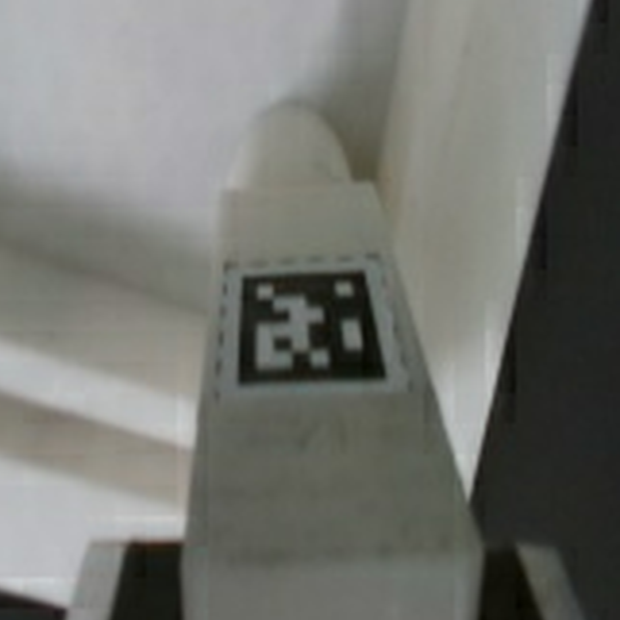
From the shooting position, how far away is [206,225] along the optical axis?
5.86 inches

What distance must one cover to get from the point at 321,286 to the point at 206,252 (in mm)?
67

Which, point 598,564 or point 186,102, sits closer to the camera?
point 186,102

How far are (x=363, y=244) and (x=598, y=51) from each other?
8.5 centimetres

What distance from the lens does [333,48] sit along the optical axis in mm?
142

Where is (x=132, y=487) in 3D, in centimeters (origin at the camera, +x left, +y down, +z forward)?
(4.1, 2.3, 13.9)

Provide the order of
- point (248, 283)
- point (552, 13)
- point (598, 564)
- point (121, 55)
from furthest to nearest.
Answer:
1. point (598, 564)
2. point (121, 55)
3. point (552, 13)
4. point (248, 283)

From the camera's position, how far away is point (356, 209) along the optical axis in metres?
0.103

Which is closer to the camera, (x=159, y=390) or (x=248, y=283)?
(x=248, y=283)

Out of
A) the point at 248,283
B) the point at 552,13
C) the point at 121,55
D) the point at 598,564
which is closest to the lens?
the point at 248,283

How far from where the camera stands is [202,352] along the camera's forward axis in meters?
0.144

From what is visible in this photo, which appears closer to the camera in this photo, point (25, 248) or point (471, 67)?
point (471, 67)

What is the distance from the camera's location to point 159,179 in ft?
0.477

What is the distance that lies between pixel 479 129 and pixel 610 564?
0.338 feet

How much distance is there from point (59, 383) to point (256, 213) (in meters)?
0.054

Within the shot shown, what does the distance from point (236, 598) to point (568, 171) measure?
0.123m

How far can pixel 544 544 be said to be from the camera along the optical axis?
0.182 meters

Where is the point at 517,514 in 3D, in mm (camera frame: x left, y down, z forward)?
(-59, 33, 179)

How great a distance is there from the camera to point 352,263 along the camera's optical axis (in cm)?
9.3

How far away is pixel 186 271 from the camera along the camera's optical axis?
5.93 inches

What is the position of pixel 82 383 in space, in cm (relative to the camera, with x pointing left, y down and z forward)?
(4.8, 0.9, 12.7)

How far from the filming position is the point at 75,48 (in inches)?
5.40
